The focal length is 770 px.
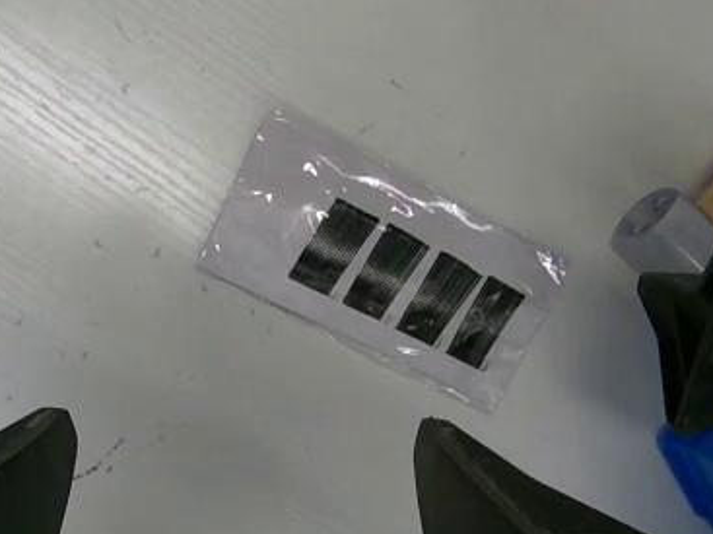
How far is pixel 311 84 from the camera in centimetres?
35.7

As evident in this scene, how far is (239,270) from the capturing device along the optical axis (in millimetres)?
350

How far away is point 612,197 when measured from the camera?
40.5 cm

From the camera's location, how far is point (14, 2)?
31.8cm

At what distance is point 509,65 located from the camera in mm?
384

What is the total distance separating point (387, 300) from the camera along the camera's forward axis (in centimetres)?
37.2

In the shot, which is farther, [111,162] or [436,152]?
[436,152]

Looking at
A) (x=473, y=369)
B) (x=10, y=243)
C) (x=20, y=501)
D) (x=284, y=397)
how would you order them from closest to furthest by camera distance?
(x=20, y=501) < (x=10, y=243) < (x=284, y=397) < (x=473, y=369)

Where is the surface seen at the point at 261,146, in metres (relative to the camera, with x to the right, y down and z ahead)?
(-0.044, -0.054, 0.351)

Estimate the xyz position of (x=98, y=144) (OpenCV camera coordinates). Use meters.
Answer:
(-0.113, -0.054, 0.331)

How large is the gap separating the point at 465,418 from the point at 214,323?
137 mm

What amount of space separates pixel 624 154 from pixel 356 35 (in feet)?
0.489

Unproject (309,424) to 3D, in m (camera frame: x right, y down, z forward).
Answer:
(-0.023, 0.076, 0.366)

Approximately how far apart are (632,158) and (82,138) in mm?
268

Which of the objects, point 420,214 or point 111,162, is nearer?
point 111,162

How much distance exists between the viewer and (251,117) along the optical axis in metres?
0.350

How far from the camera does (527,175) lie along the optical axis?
0.391 m

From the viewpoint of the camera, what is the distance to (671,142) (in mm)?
412

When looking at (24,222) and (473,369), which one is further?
(473,369)

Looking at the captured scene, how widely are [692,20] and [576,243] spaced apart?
12.4 cm

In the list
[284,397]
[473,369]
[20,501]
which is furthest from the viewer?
[473,369]

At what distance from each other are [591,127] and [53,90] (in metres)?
0.256

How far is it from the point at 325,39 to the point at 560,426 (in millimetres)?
227
